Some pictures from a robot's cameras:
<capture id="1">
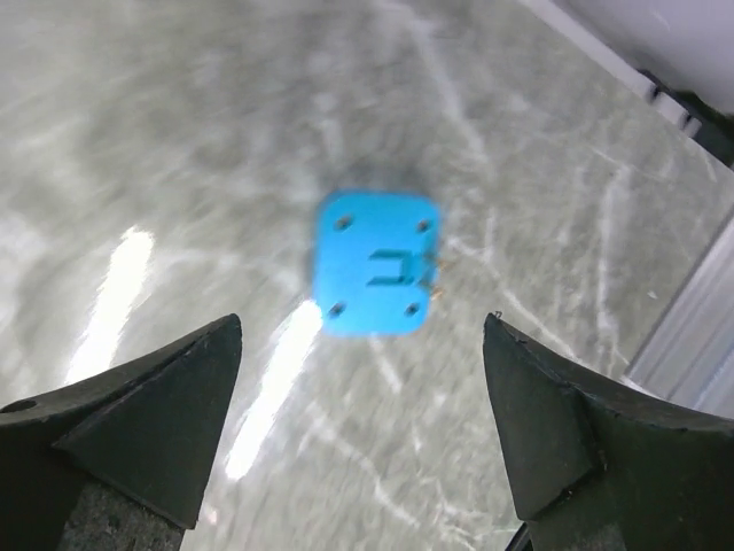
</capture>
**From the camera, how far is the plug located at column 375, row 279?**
about 20.2 centimetres

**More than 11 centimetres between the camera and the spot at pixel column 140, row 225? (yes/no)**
yes

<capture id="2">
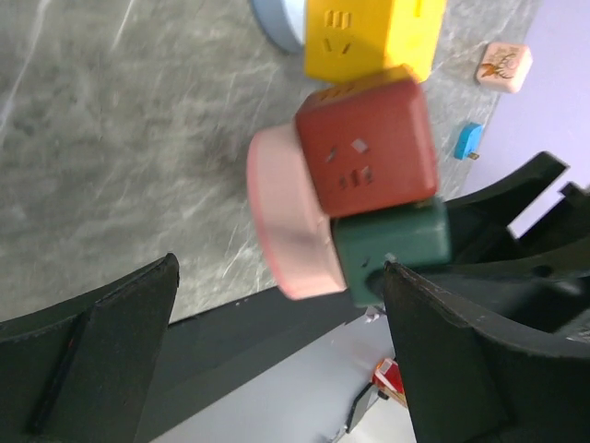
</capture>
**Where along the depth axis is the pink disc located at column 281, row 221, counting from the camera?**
about 17.7 centimetres

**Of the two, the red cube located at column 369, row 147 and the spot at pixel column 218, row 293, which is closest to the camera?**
the red cube located at column 369, row 147

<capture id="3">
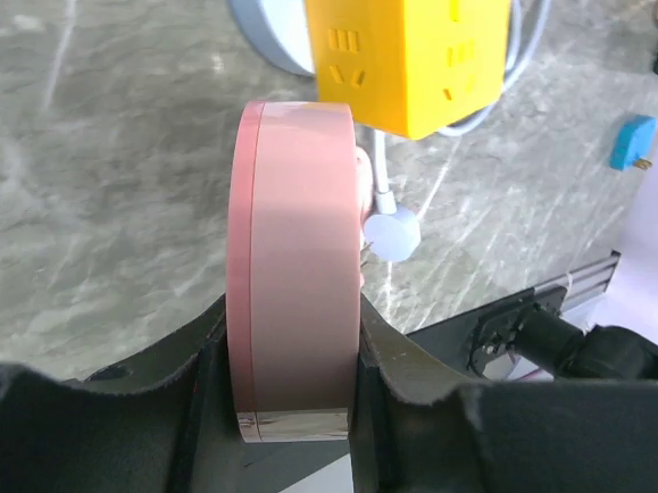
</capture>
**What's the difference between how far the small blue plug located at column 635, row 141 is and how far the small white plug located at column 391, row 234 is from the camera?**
about 23.6 centimetres

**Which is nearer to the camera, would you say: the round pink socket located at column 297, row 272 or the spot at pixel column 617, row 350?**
the round pink socket located at column 297, row 272

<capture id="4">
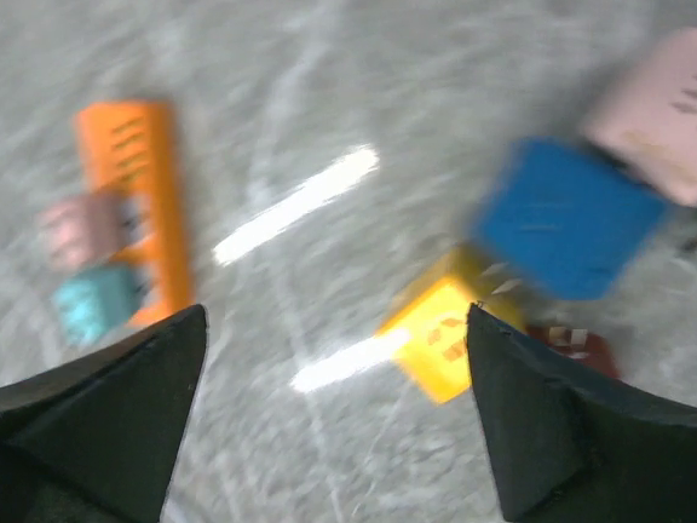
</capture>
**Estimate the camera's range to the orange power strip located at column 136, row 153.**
about 31.6 centimetres

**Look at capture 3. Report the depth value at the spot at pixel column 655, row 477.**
about 3.0 centimetres

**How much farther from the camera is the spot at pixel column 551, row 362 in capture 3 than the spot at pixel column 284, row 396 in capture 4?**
11.8 centimetres

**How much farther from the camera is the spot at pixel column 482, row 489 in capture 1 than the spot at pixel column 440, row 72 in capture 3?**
12.0 centimetres

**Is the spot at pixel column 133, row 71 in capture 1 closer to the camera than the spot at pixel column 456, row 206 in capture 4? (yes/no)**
yes

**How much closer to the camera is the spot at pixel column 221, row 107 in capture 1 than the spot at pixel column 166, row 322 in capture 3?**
6.5 centimetres

